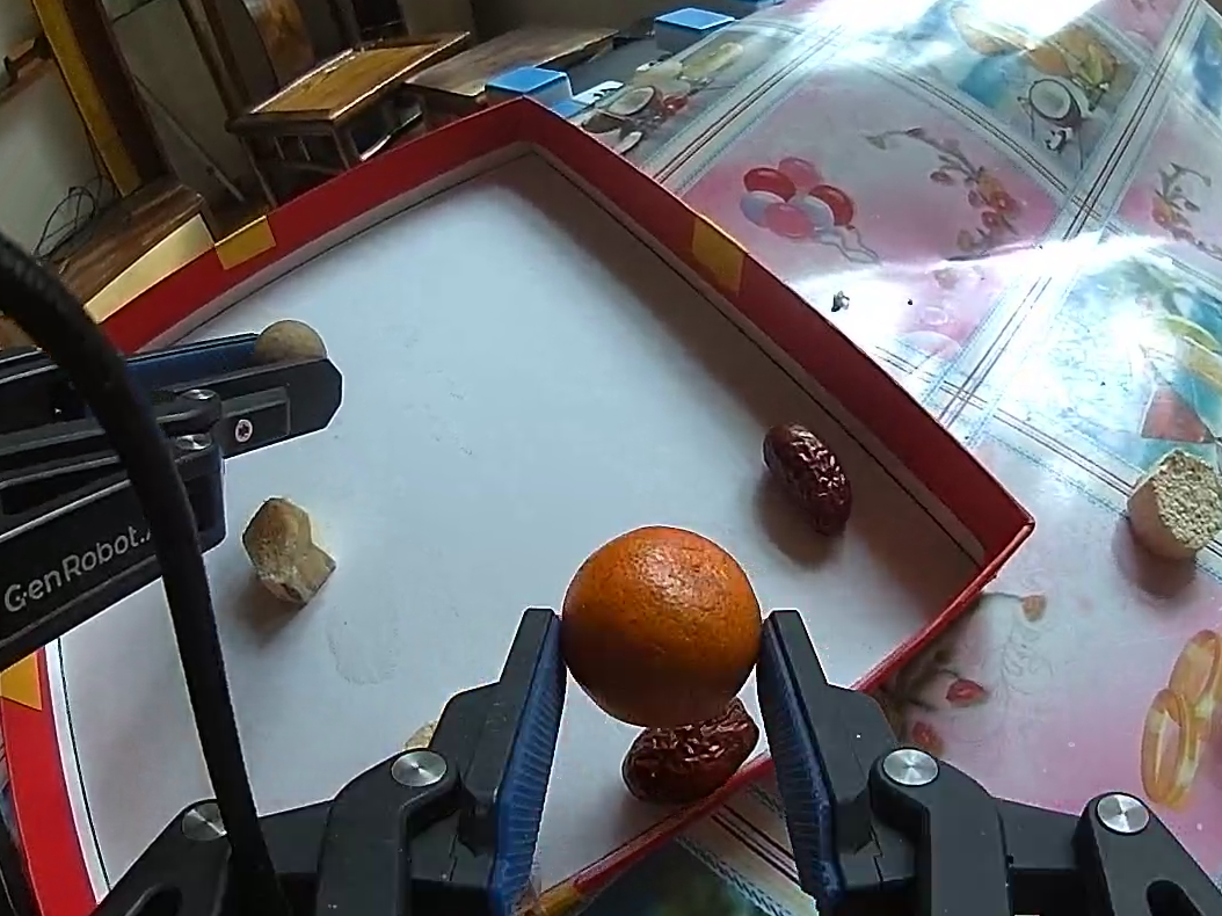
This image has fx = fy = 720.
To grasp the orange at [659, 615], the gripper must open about 0.03 meters.
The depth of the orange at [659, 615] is 0.11 meters.
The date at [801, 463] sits 0.18 meters from the camera.
